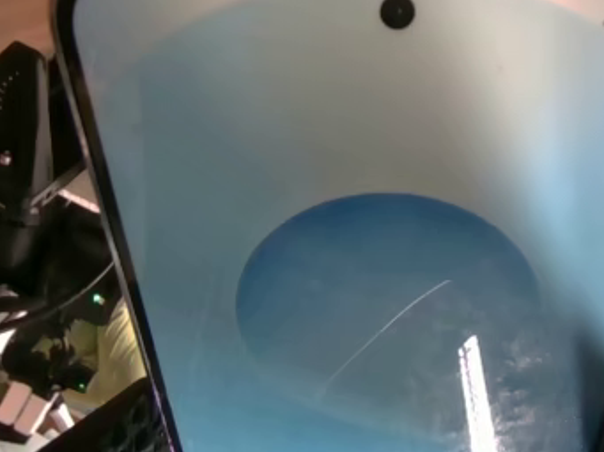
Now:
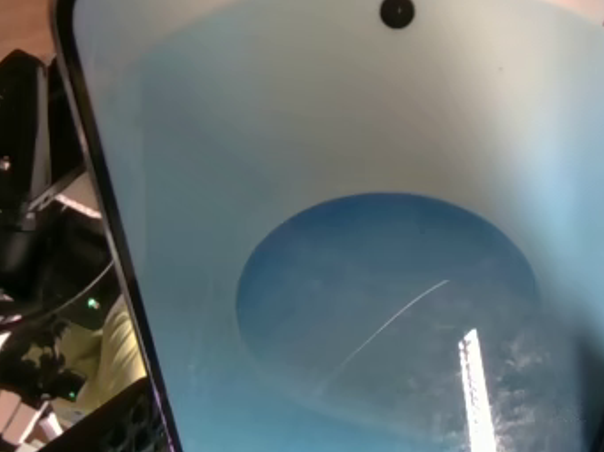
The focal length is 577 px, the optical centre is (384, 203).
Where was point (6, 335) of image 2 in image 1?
[11, 331]
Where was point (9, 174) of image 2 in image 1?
[10, 169]
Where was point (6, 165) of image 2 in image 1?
[7, 160]
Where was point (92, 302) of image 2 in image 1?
[98, 297]
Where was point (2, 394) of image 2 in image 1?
[13, 385]
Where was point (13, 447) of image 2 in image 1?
[24, 437]
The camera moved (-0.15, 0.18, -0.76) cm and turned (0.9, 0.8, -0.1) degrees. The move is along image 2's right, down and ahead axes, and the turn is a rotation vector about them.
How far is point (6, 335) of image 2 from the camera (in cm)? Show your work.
Same point in image 1: (11, 331)
Lens distortion: small
With the camera's turn undone = (11, 331) rotated by (-0.9, -0.8, 0.1) degrees = (-2, 341)
Parallax in x = -2 - 6 = -8 px, too small to triangulate
Depth ≈ 44.0 cm
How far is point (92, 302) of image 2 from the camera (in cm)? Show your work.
Same point in image 1: (98, 297)
Lens distortion: small
With the camera's turn undone = (98, 297) rotated by (-0.9, -0.8, 0.1) degrees = (87, 307)
Parallax in x = 87 - 92 = -5 px, too small to triangulate
Depth ≈ 41.9 cm
